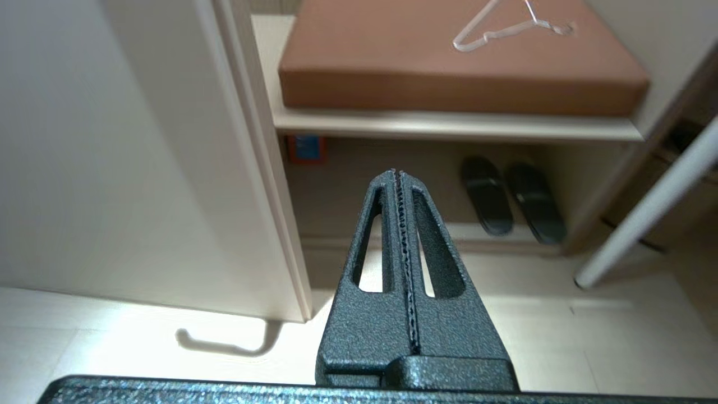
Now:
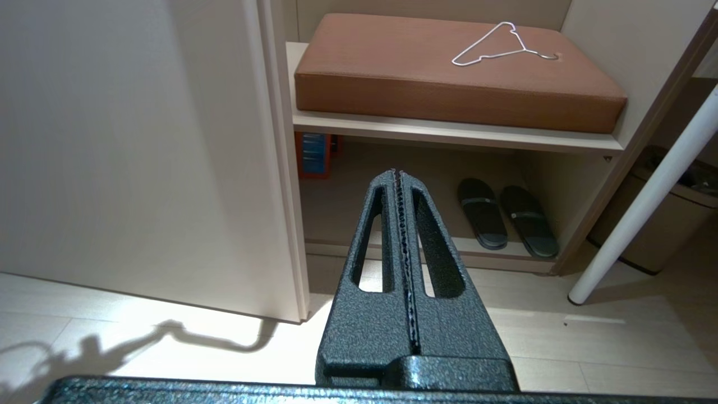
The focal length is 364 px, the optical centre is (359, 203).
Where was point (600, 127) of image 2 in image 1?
[617, 111]
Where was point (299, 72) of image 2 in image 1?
[283, 68]
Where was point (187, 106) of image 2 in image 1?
[156, 139]
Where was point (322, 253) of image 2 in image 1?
[322, 247]
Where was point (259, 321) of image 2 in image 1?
[264, 324]
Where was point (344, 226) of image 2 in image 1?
[343, 217]
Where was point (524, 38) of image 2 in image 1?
[534, 4]
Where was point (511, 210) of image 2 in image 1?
[517, 191]
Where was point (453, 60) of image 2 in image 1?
[455, 42]
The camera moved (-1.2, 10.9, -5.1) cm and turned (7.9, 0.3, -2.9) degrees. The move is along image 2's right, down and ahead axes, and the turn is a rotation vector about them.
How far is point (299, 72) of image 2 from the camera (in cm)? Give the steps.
Match in image 1: (283, 68)
Lens distortion: small
Without the rotation = (283, 68) rotated by (-7.9, -0.3, 2.9) degrees = (290, 119)
Shift in y = 119 - 72 = 47 px
Pixels from centre = 119 - 203 = -84 px
Depth = (focal length * move down - pixels from centre * move ahead) / shift = (364 * 10.9 - (-84) * (-5.1)) / 47 = (3967.6 - 428.4) / 47 = 3539.2 / 47 = 75.3 cm
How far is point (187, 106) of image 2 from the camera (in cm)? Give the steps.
Match in image 1: (156, 139)
Lens distortion: small
Without the rotation = (156, 139) rotated by (-7.9, -0.3, 2.9) degrees = (159, 180)
Shift in y = 180 - 106 = 74 px
Pixels from centre = 180 - 203 = -23 px
Depth = (focal length * move down - pixels from centre * move ahead) / shift = (364 * 10.9 - (-23) * (-5.1)) / 74 = (3967.6 - 117.3) / 74 = 3850.3 / 74 = 52.0 cm
